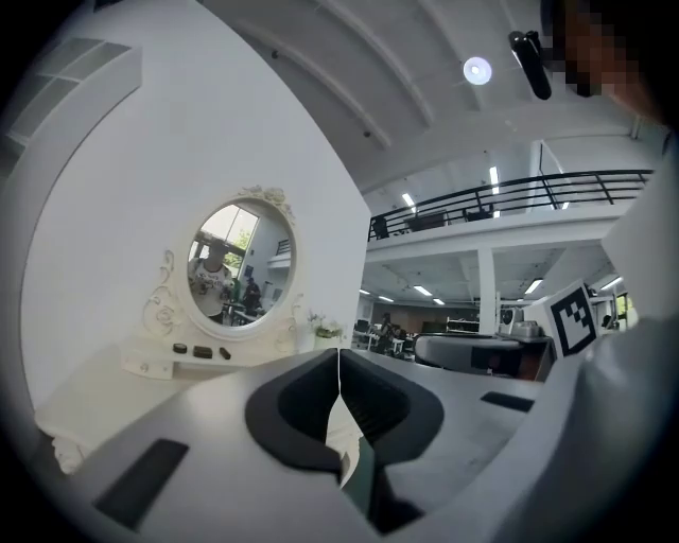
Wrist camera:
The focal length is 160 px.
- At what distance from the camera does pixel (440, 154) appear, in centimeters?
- 217.2 cm
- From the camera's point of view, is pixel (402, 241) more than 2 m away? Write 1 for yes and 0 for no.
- 1
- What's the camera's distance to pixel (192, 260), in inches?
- 18.6 in
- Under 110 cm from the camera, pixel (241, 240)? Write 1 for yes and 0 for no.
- 1
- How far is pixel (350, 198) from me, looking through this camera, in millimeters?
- 1156 mm
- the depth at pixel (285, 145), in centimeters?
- 74.1 cm
